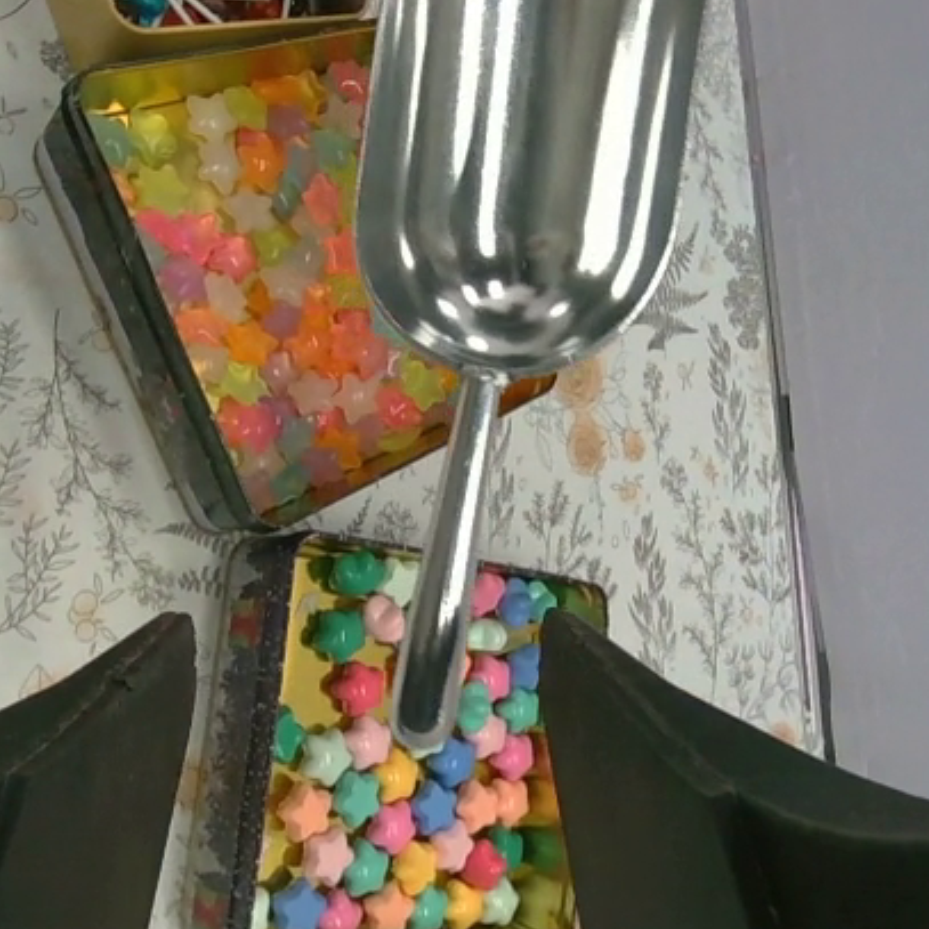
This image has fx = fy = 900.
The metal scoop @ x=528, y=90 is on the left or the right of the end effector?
right
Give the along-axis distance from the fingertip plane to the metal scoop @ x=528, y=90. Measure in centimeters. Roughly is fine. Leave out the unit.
7
